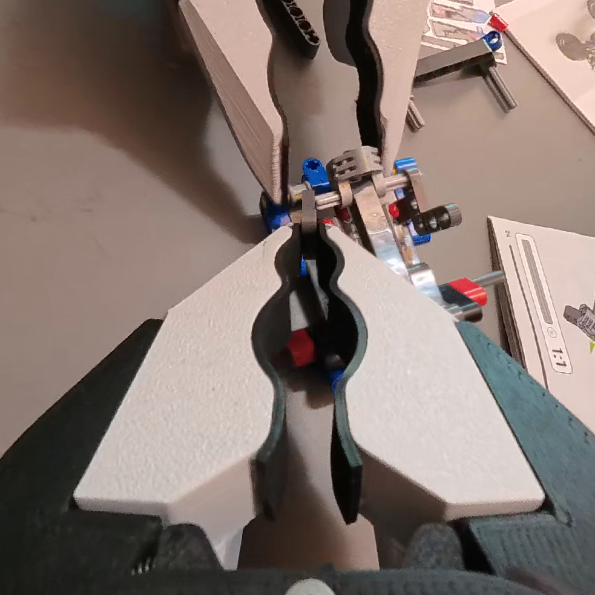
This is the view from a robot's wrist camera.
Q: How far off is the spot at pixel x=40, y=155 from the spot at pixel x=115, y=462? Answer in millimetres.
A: Around 137 millimetres, point to point.
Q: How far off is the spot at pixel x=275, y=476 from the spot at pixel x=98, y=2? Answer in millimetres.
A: Around 194 millimetres, point to point.
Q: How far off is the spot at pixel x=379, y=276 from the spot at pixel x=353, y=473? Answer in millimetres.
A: Around 47 millimetres, point to point.
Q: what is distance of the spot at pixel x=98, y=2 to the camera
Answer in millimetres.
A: It's roughly 194 millimetres from the lens.
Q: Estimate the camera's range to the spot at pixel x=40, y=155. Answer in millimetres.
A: Close to 168 millimetres.
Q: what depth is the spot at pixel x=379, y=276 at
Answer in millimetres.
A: That's 107 millimetres.
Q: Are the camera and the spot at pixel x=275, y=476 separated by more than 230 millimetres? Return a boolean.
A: false
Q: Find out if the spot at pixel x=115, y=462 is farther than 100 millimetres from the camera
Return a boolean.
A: false
